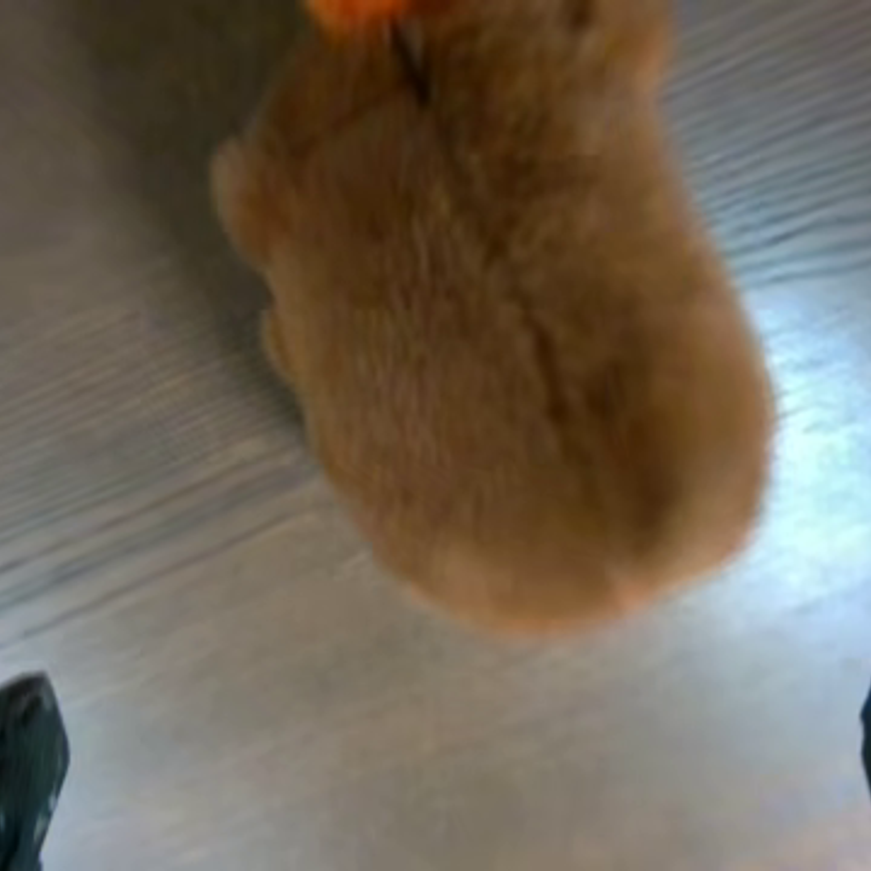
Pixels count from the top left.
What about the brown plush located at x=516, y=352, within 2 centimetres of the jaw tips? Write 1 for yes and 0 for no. 0
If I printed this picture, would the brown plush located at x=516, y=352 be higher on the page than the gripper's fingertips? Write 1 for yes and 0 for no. 1
